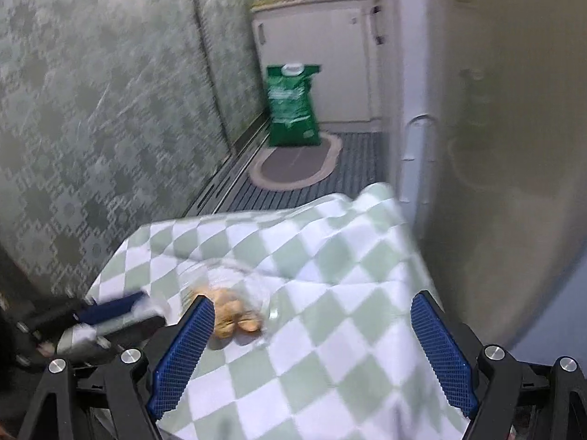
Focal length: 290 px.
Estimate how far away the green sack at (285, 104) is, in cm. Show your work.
True size ≈ 20.9 cm
Opposite edges: (269, 105), (312, 104)
Apparent size = √((312 − 269)² + (105 − 104)²) = 43 px
Distance = focal length × true size ÷ apparent size = 290 × 20.9 ÷ 43 = 141.0 cm
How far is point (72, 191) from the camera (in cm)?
43.9
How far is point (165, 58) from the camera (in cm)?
67.5
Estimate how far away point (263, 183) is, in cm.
117.3
